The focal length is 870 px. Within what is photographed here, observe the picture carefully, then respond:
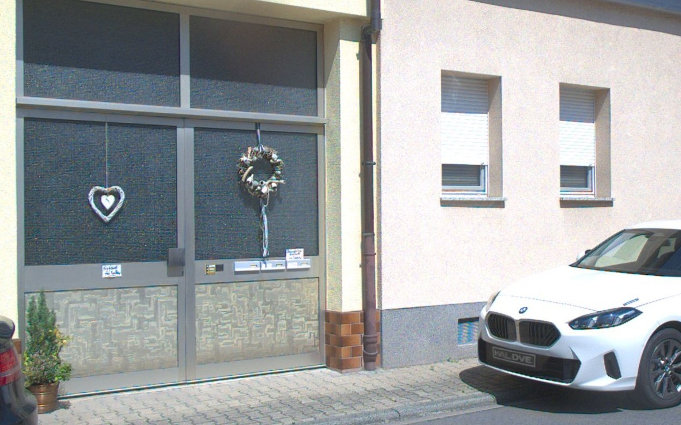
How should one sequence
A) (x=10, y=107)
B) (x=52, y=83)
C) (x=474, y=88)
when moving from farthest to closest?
(x=474, y=88) > (x=52, y=83) > (x=10, y=107)

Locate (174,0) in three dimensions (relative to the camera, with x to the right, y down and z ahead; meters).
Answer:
(-1.45, -1.77, 7.73)

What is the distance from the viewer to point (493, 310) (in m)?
7.63

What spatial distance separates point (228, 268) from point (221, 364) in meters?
0.83

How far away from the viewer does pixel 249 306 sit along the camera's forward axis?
8.20 m

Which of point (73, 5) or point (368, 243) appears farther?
point (368, 243)

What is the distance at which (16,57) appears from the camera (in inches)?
275

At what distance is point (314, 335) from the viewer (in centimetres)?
857

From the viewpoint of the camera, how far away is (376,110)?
339 inches

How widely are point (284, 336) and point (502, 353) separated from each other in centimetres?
217

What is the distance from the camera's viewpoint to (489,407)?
23.8 feet

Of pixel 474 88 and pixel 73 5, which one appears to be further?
pixel 474 88

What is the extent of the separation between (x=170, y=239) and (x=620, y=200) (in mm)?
5486

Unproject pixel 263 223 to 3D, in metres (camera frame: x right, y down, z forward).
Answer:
(-0.72, 0.10, 8.22)

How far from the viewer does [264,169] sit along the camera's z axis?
8.34 m

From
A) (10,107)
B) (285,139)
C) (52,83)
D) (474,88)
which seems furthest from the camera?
(474,88)

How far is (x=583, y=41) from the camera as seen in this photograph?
9988mm

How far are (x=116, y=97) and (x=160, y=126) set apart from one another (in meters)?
0.44

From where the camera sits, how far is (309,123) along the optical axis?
8505 millimetres

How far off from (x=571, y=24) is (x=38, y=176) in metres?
6.04

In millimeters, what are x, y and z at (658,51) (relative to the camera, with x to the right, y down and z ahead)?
(3988, -1935, 10653)

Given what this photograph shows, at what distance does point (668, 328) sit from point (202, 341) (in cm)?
406

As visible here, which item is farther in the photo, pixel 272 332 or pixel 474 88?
pixel 474 88
